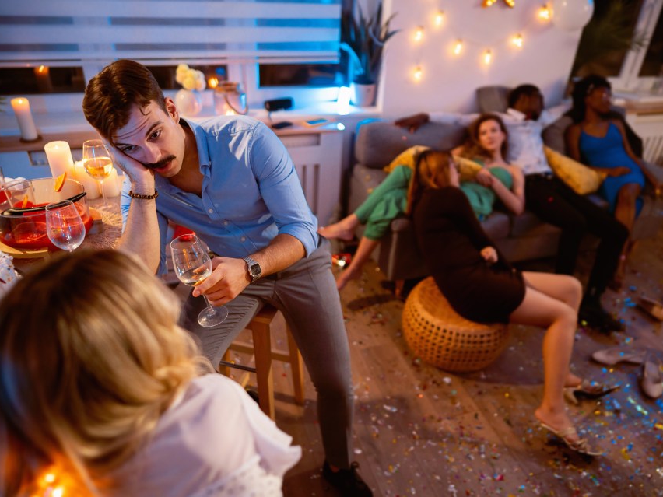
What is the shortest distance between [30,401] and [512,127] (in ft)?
10.1

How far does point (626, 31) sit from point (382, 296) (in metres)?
2.87

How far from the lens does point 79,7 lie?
241cm

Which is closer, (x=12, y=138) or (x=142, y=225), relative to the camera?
(x=142, y=225)

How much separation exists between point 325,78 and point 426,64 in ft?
2.34

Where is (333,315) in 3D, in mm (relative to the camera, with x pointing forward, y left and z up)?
(1392, -7, -211)

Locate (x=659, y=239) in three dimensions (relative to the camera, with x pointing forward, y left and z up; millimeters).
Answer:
(3320, -2496, 65)

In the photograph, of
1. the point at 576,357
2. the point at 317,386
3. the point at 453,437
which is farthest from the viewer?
the point at 576,357

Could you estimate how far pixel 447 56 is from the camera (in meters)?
3.08

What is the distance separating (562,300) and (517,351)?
413 mm

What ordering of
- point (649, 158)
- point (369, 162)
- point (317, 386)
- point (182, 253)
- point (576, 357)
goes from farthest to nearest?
point (649, 158) > point (369, 162) > point (576, 357) > point (317, 386) > point (182, 253)

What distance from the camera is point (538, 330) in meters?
2.43

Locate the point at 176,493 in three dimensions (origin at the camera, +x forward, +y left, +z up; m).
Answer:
(0.63, 0.22, -0.35)

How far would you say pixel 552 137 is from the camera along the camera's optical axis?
10.3ft

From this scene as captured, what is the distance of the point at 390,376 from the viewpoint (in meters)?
2.08

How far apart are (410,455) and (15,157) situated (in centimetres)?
237

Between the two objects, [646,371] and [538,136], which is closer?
[646,371]

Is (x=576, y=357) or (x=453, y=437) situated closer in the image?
(x=453, y=437)

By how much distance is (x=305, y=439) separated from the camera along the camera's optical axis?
176 centimetres

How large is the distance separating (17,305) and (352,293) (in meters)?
2.16

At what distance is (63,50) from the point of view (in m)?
2.48

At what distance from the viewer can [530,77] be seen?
133 inches

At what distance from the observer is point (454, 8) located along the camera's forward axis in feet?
9.59
